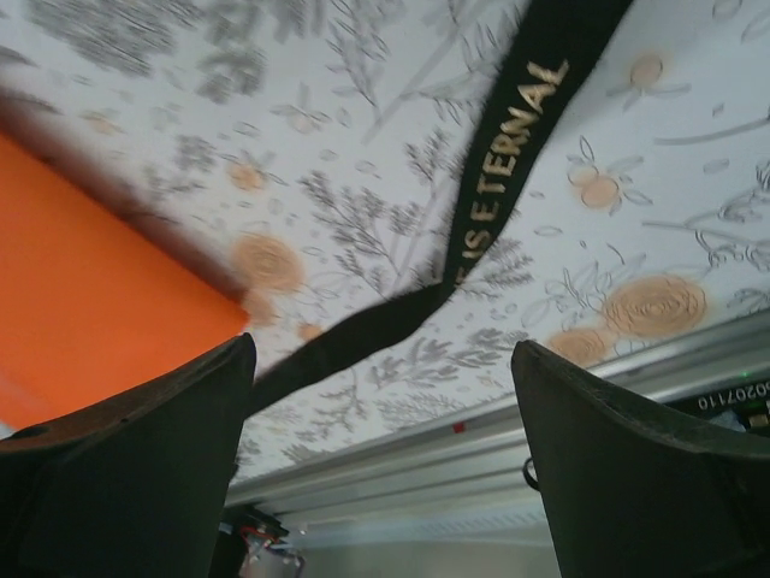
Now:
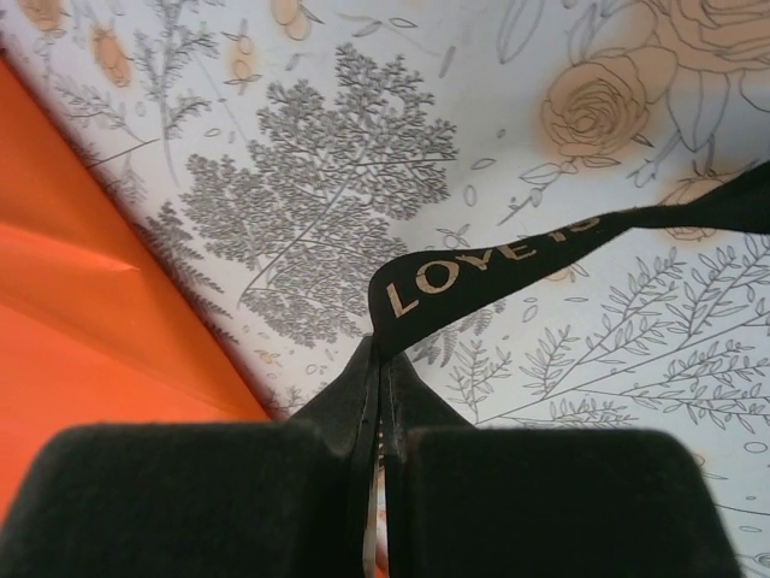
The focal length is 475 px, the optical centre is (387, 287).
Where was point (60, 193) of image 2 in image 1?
out of view
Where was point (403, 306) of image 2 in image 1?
moved
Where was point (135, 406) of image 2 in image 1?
out of view
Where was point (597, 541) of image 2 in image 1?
on the gripper
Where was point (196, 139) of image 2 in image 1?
out of view
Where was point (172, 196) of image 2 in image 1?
out of view
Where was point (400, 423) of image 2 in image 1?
on the gripper
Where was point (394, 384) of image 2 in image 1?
on the gripper
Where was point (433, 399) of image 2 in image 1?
on the gripper
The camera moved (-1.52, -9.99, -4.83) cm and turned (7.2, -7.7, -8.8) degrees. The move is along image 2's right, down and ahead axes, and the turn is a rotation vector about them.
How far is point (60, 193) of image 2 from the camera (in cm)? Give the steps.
Same point in image 1: out of view, so can't triangulate
Depth by eye ≈ 22.9 cm
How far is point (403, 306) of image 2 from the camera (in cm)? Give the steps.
Same point in image 1: it moved, so can't triangulate
Depth by eye ≈ 13.1 cm
